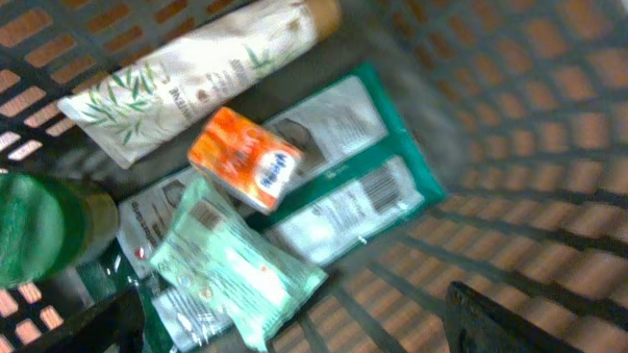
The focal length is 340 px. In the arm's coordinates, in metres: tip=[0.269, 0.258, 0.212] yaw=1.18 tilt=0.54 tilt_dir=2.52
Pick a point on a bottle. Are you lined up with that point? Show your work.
Bottle: at (39, 220)
Spot straight below the gripper: (265, 243)
Offset right in the image: about -0.129 m
Offset up in the image: about 0.019 m
Image right, in the arm's axes = (cos(yaw), sin(yaw)) = (cos(1.18), sin(1.18)) = (0.381, 0.925)
Image up, in the arm's axes = (-sin(yaw), cos(yaw)) = (-0.925, 0.381)
Move = offset right * image right + offset up * image up = -0.129 * (0.381, 0.925) + 0.019 * (-0.925, 0.381) = (-0.067, -0.112) m
Target = tip + move = (0.269, 0.258) + (-0.067, -0.112) = (0.202, 0.146) m
Distance to move = sqrt((-0.067)^2 + (-0.112)^2) = 0.131 m
Lined up (within 0.02 m)? 0.131 >= 0.02, so no
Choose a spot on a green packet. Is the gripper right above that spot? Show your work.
Green packet: at (215, 257)
Spot straight below the gripper: (265, 243)
Offset right in the image: about -0.036 m
Offset up in the image: about -0.009 m
Image right, in the arm's axes = (cos(yaw), sin(yaw)) = (cos(1.18), sin(1.18)) = (0.381, 0.925)
Image up, in the arm's axes = (-sin(yaw), cos(yaw)) = (-0.925, 0.381)
Move = offset right * image right + offset up * image up = -0.036 * (0.381, 0.925) + (-0.009) * (-0.925, 0.381) = (-0.005, -0.037) m
Target = tip + move = (0.269, 0.258) + (-0.005, -0.037) = (0.264, 0.221) m
Distance to move = sqrt((-0.005)^2 + (-0.037)^2) = 0.037 m
Lined up (within 0.02 m)? 0.037 >= 0.02, so no
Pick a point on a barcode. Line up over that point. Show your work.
Barcode: at (379, 182)
Spot straight below the gripper: (265, 243)
Offset right in the image: about 0.099 m
Offset up in the image: about 0.049 m
Image right, in the arm's axes = (cos(yaw), sin(yaw)) = (cos(1.18), sin(1.18)) = (0.381, 0.925)
Image up, in the arm's axes = (-sin(yaw), cos(yaw)) = (-0.925, 0.381)
Move = offset right * image right + offset up * image up = 0.099 * (0.381, 0.925) + 0.049 * (-0.925, 0.381) = (-0.008, 0.110) m
Target = tip + move = (0.269, 0.258) + (-0.008, 0.110) = (0.261, 0.368) m
Distance to move = sqrt((-0.008)^2 + 0.110^2) = 0.110 m
Already lined up (within 0.02 m)? 0.110 >= 0.02, so no
